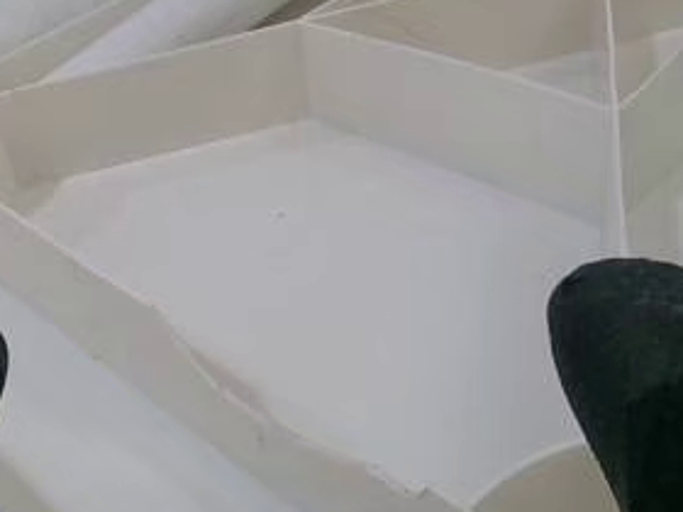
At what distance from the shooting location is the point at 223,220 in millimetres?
287

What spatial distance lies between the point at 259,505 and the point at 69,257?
3.07 inches

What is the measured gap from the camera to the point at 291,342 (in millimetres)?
237

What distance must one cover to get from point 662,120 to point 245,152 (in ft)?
0.411

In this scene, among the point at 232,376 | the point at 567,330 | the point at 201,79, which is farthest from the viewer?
the point at 201,79

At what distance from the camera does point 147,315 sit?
0.694ft

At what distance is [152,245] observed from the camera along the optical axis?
11.00 inches

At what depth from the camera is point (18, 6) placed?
1.114ft

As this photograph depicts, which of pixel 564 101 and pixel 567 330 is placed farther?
pixel 564 101

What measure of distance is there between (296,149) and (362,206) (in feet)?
0.137

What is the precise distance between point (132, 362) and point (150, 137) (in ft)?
0.393

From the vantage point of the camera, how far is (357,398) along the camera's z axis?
22.1 centimetres

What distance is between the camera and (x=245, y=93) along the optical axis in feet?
1.053

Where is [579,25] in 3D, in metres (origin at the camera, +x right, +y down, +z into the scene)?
(0.076, -0.075, 0.331)

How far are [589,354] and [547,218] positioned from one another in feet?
0.552

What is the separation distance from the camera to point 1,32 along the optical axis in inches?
12.82

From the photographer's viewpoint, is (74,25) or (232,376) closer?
(232,376)

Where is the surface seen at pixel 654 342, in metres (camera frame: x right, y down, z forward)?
(0.026, 0.007, 0.089)

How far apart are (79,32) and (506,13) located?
0.470 ft

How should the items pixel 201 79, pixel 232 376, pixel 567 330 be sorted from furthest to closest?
pixel 201 79, pixel 232 376, pixel 567 330

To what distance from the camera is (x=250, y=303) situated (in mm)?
252

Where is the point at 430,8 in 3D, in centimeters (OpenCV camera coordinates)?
(2.8, -8.0, 32.2)
